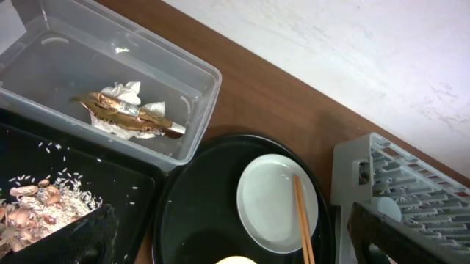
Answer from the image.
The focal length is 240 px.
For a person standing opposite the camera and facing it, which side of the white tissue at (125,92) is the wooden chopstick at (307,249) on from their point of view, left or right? Left
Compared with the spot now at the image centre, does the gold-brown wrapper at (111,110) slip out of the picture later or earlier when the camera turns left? Later
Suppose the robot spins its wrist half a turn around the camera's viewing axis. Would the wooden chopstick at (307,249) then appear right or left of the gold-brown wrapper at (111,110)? Left
